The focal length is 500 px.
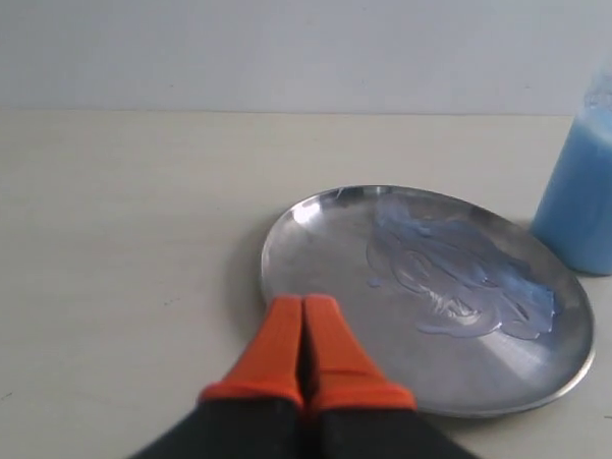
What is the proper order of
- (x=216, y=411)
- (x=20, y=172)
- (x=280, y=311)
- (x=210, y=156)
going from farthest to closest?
1. (x=210, y=156)
2. (x=20, y=172)
3. (x=280, y=311)
4. (x=216, y=411)

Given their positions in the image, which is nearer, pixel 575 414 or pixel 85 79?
pixel 575 414

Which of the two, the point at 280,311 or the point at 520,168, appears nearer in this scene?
the point at 280,311

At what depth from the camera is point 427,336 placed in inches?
14.02

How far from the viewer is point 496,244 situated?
450 millimetres

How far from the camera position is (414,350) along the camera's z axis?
0.344 metres

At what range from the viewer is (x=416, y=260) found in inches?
16.74

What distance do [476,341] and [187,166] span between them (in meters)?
0.332

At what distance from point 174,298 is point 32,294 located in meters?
0.099

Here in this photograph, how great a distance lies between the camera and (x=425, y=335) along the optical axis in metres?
0.357

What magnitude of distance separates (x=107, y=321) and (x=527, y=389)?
0.278 m

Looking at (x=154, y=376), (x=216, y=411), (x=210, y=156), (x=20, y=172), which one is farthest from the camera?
(x=210, y=156)

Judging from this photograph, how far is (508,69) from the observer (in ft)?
2.284

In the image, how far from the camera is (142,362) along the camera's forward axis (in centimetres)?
32.1

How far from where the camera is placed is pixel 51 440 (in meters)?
0.276

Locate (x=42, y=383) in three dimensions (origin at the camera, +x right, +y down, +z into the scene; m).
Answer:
(-0.156, 0.090, 0.303)

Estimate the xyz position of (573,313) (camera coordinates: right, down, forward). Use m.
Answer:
(0.199, 0.062, 0.382)

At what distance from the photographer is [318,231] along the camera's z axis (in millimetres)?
446

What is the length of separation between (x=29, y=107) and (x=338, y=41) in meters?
0.391

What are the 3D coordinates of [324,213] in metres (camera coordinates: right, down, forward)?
(0.017, -0.015, 0.467)

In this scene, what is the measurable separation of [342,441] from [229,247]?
0.365m

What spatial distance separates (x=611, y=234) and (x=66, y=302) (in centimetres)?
42.4

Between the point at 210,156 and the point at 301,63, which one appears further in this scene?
the point at 301,63
